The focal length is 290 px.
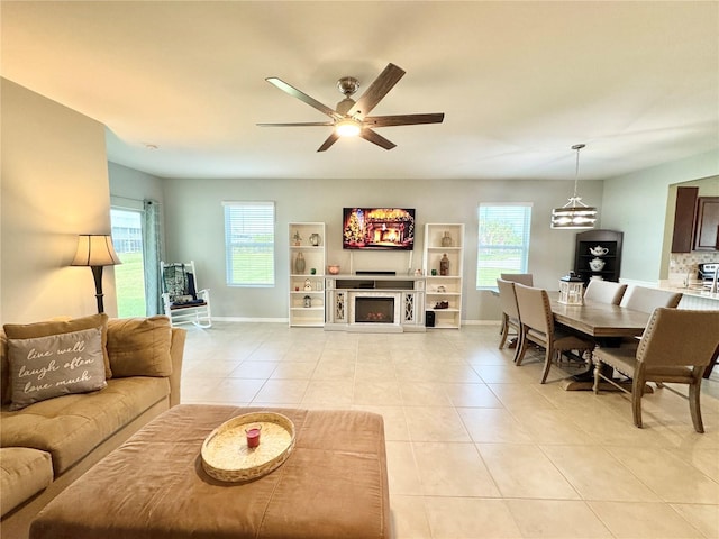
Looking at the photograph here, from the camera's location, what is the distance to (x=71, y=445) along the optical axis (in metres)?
1.41

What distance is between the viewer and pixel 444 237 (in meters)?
4.94

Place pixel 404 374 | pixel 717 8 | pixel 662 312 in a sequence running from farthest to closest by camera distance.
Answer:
pixel 404 374 > pixel 662 312 > pixel 717 8

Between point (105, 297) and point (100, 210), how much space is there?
81 cm

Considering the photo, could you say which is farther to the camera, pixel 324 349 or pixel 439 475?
pixel 324 349

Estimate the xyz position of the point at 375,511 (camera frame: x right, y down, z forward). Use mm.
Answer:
(57, 848, 1019)

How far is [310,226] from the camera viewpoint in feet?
16.5

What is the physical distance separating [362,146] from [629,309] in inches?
132

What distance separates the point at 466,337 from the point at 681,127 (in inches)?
127

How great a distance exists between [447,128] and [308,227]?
2925mm

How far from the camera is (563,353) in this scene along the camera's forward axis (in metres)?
3.72

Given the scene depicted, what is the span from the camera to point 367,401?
260 centimetres

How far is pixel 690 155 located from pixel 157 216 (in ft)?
24.0

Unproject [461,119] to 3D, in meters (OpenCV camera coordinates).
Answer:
(0.90, -1.32, 2.56)

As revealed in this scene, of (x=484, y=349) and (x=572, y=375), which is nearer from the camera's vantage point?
(x=572, y=375)

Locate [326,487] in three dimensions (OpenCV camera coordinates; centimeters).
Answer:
(-13, 83, 110)

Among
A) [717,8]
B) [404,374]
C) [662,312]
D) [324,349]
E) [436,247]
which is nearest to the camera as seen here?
[717,8]

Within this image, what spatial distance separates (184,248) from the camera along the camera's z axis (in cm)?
510

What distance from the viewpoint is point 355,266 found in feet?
16.8

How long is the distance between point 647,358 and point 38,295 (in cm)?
462

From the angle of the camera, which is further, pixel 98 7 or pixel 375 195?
pixel 375 195

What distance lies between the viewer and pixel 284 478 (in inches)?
44.8

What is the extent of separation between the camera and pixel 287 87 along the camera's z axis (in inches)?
60.8
